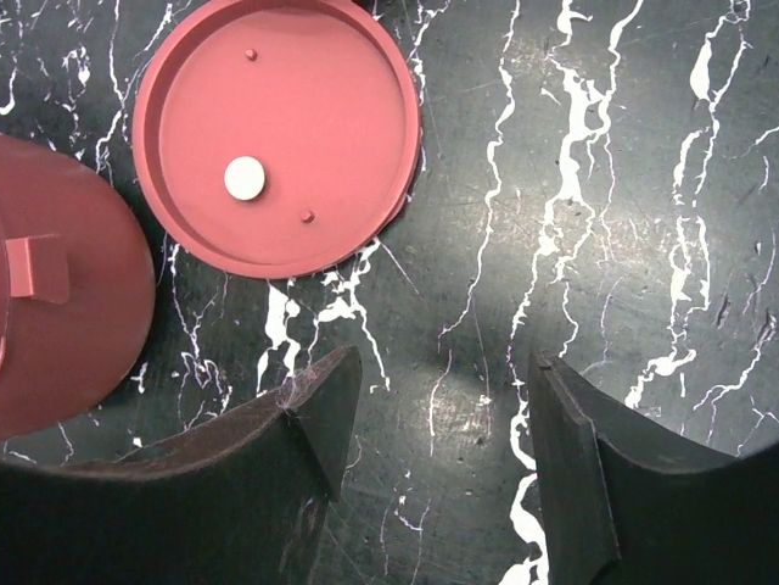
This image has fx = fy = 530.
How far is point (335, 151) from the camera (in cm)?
26.4
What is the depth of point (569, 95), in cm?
25.5
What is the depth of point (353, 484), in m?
0.269
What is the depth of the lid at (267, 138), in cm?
26.8
